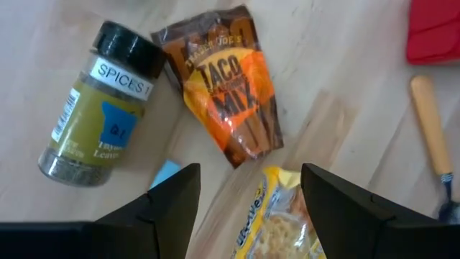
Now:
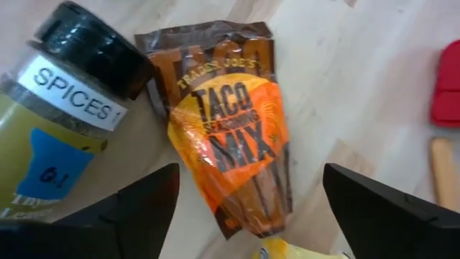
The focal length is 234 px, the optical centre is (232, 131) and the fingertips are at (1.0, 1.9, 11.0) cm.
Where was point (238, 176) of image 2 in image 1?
[233, 120]
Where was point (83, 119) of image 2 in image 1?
[128, 93]
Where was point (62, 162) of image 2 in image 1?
[120, 122]
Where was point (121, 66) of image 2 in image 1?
[145, 56]
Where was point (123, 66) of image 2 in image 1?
[146, 56]
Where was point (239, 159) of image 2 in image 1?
[234, 110]
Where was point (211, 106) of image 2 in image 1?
[212, 76]
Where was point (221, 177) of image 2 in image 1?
[224, 124]
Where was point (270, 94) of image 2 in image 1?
[256, 60]
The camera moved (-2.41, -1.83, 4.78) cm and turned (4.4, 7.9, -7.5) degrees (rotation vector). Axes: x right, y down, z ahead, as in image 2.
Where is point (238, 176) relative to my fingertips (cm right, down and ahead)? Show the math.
Match in image 1: (233, 120)
Lens distortion: small
With the camera's turn undone = (233, 120) rotated by (-4.4, -7.9, 7.5) degrees = (201, 136)
Disparity in y = 136 - 176 = -40 px
Pixels from centre = 136 - 131 = 5 px
Depth = (focal length * move down - pixels from centre * move ahead) / disparity = (234 * (-1.83) - 5 * 4.78) / (-40) = (-428.22 - 23.9) / (-40) = -452.12 / (-40) = 11.3 cm
Right of the camera = (x - centre x) * depth / focal length = (238 - 232) * 11.3 / 234 = 0.3 cm
Down from the camera = (y - centre y) * depth / focal length = (176 - 131) * 11.3 / 234 = 2.2 cm
From the fingertips = (right, down, depth) - fingertips = (0.3, 2.2, 11.3) - (1.0, 1.9, 11.0) = (-0.7, 0.3, 0.3) cm
If I closed now, would that point be between the fingertips? yes
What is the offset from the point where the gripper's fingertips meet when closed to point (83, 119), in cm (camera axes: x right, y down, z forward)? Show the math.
Match in image 1: (128, 93)
Lens distortion: small
With the camera's turn undone = (128, 93) rotated by (-4.4, -7.9, 7.5) degrees = (93, 93)
Disparity in y = 93 - 119 = -26 px
Pixels from centre = 93 - 131 = -38 px
Depth = (focal length * move down - pixels from centre * move ahead) / disparity = (234 * (-1.83) - (-38) * 4.78) / (-26) = (-428.22 - (-181.64)) / (-26) = -246.58 / (-26) = 9.5 cm
Right of the camera = (x - centre x) * depth / focal length = (83 - 232) * 9.5 / 234 = -6.0 cm
Down from the camera = (y - centre y) * depth / focal length = (119 - 131) * 9.5 / 234 = -0.5 cm
From the fingertips = (right, down, depth) - fingertips = (-6.0, -0.5, 9.5) - (1.0, 1.9, 11.0) = (-7.0, -2.4, -1.5) cm
If I closed now, would that point be between the fingertips? no
